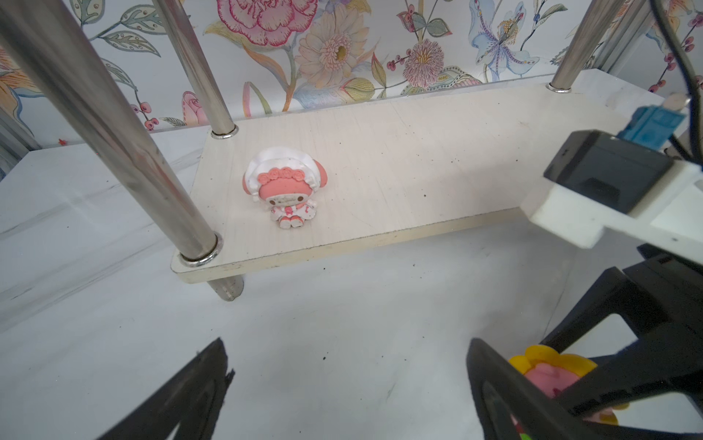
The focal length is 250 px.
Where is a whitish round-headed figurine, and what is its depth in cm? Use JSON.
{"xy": [284, 176], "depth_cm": 16.5}
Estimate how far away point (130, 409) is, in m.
0.181
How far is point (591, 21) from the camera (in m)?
0.290
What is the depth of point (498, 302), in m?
0.227
